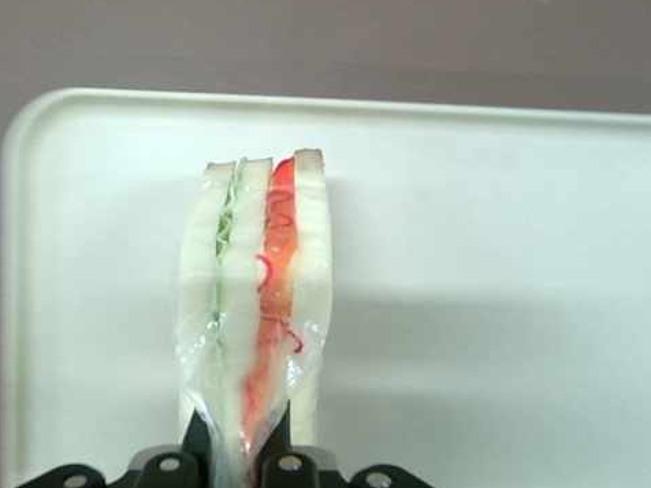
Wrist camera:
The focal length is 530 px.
the depth at point x=270, y=315? (Unit: cm) Digits only.
Answer:
14
What depth would a depth sensor at the camera report for point x=281, y=424? (Unit: cm) Digits only.
Answer:
13
Distance of point x=326, y=361 relative to point x=270, y=315? (Unit: cm) Digits only.
Answer:
12
